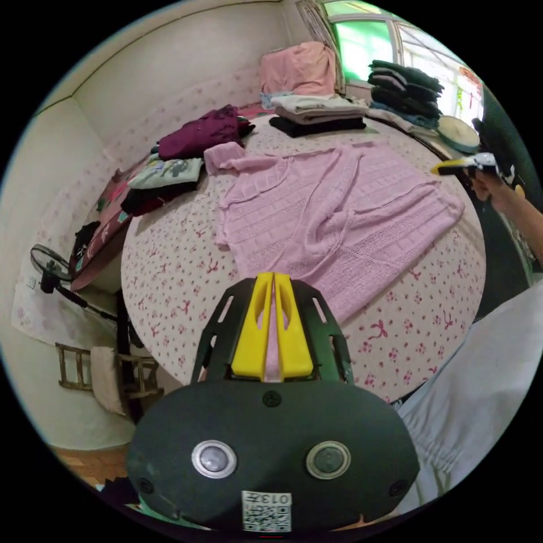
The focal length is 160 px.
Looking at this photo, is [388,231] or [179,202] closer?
[388,231]

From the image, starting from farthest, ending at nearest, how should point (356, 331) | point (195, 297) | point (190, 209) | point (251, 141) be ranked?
point (251, 141) > point (190, 209) > point (195, 297) > point (356, 331)

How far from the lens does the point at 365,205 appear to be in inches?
11.55

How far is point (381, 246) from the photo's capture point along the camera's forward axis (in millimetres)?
243

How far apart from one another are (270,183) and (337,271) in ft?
0.949

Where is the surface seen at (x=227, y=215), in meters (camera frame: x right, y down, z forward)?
(-0.109, -0.144, 0.357)

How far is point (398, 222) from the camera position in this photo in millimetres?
253

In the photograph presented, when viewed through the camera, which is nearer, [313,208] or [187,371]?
[187,371]

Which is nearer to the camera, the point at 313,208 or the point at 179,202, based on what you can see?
the point at 313,208

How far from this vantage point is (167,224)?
16.70 inches

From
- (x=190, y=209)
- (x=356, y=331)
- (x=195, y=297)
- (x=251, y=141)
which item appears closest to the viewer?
(x=356, y=331)

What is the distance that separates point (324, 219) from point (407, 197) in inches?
9.28

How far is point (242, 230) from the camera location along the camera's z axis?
33.0 centimetres

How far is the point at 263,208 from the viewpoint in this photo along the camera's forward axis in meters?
0.346

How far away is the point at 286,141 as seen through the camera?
499mm

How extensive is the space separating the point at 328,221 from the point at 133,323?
0.520m

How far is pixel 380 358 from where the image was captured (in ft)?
0.630

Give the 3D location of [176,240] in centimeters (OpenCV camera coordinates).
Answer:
(-26.0, -9.4, 37.7)

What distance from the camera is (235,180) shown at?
0.433 meters

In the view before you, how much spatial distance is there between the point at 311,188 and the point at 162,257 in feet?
1.388

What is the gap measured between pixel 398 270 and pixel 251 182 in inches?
15.75

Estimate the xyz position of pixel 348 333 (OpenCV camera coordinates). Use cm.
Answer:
(11.5, 8.8, 21.9)

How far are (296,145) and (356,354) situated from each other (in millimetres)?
654
